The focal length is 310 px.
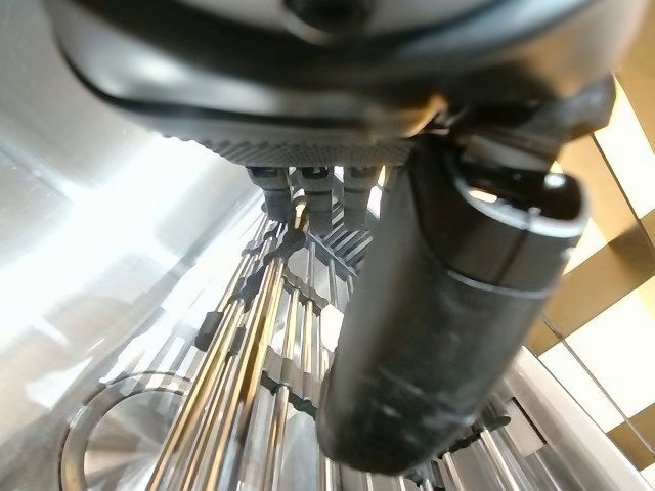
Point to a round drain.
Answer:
(103,440)

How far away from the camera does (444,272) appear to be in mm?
50

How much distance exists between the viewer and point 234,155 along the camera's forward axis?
0.073 meters

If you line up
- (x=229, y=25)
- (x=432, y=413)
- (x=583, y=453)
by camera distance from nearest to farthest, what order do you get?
(x=229, y=25) < (x=432, y=413) < (x=583, y=453)

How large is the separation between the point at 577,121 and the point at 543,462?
0.888ft

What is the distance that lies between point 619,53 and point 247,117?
0.063 m

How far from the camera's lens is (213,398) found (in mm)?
105

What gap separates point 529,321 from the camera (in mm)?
54

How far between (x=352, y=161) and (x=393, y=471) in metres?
0.073

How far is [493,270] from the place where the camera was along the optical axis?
4.8 cm

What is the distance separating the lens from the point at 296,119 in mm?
54

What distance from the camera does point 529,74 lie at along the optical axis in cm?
4.6

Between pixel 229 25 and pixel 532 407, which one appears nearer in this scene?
pixel 229 25

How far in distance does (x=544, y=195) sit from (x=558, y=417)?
0.274m

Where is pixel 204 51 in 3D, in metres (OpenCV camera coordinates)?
(-0.019, -0.029, 0.044)

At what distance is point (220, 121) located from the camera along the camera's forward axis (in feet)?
0.185

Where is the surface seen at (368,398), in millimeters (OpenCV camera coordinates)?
(6, 30, 66)

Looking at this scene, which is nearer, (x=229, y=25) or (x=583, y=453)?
(x=229, y=25)
